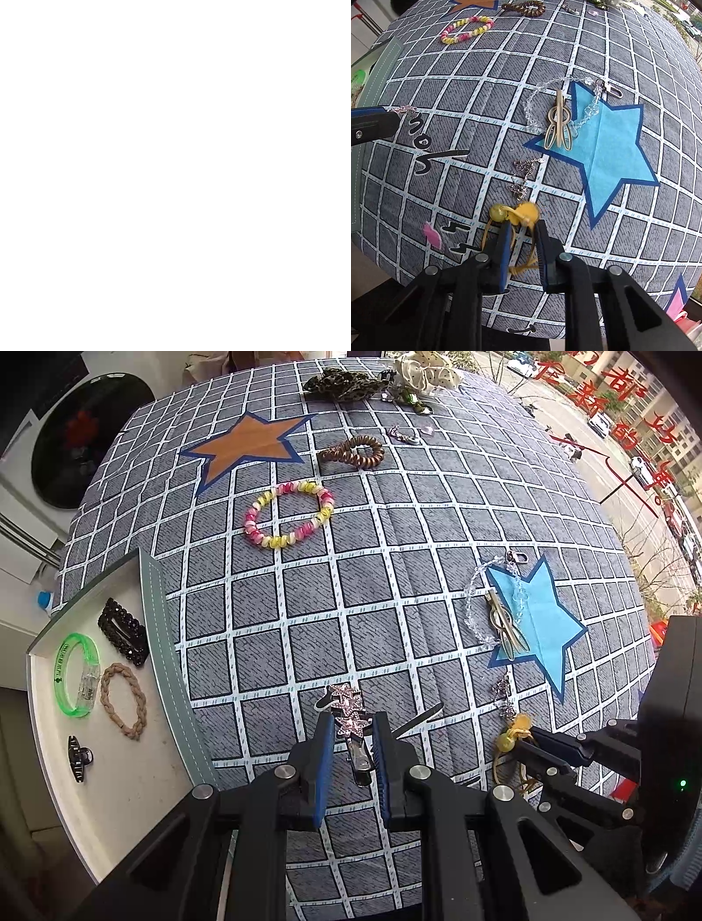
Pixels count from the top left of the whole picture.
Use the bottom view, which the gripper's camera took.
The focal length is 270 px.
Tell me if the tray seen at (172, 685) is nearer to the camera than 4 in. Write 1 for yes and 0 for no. 0
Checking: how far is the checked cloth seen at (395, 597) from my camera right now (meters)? I'd say 0.186 m.
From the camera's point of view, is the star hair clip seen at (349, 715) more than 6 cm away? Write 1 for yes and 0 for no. 1
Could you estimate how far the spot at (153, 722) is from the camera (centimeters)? Depth: 15.4 cm.
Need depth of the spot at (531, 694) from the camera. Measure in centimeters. Somewhere near 18.1 cm.
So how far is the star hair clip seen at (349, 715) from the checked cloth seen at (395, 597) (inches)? ~3.6 in
